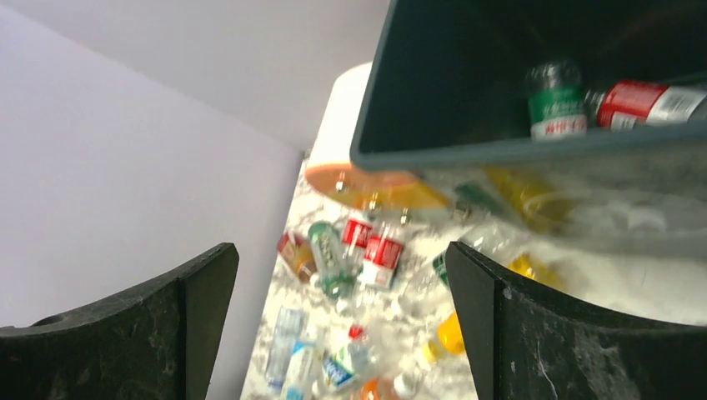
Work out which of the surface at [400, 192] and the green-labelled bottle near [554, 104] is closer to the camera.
green-labelled bottle near [554, 104]
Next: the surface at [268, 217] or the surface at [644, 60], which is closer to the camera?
surface at [644, 60]
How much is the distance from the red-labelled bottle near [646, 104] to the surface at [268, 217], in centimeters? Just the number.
89.4
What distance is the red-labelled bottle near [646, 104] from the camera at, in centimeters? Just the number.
39.6
